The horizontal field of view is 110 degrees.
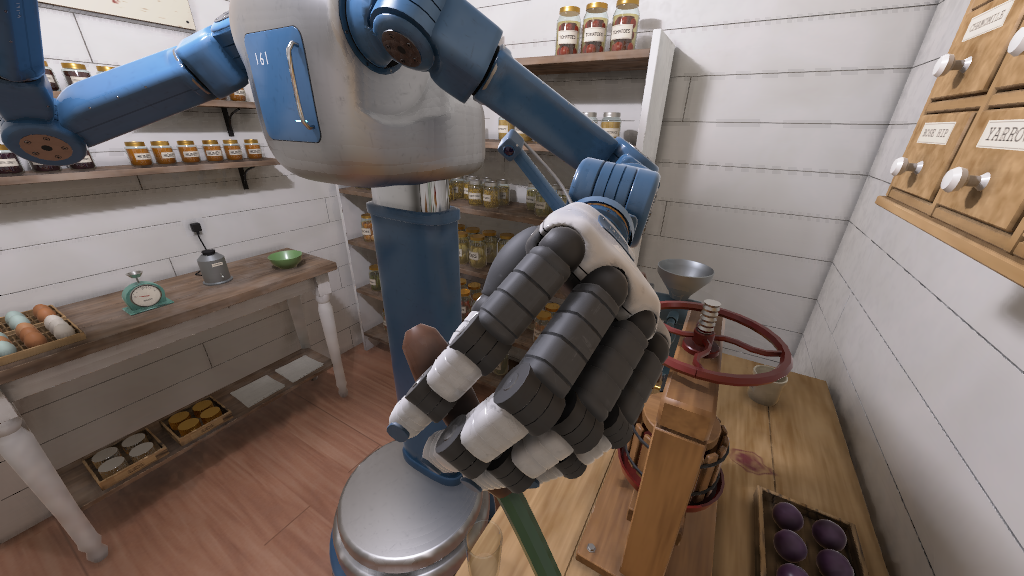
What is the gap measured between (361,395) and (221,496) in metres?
0.76

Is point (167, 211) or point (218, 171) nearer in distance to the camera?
point (167, 211)

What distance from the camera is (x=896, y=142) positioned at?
104.2 cm

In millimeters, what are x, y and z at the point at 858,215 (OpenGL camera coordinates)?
(1136, 238, -1186)

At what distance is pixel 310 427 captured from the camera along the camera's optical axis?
197.7 cm

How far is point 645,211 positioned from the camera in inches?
13.20

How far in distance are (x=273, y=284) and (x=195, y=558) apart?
1.08 meters

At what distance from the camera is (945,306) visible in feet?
2.15

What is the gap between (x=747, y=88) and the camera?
1274mm

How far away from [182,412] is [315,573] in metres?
0.97

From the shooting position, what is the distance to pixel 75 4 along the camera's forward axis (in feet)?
4.15

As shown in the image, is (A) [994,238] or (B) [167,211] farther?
(B) [167,211]

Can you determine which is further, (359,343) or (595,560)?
(359,343)

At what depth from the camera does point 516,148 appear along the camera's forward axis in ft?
1.11

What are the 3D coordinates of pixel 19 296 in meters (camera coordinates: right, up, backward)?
(-1.790, -0.031, -1.315)

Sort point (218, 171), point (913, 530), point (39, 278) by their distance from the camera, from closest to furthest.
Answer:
1. point (913, 530)
2. point (39, 278)
3. point (218, 171)

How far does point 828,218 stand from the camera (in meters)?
1.29

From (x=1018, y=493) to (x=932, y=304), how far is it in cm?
38.5

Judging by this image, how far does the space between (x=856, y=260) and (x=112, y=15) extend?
106.84 inches

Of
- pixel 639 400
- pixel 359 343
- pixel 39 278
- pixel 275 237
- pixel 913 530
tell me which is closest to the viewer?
pixel 639 400

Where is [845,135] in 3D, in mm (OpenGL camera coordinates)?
(1097, 502, -1190)

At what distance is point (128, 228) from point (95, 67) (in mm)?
599

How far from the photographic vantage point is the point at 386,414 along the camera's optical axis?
2076mm
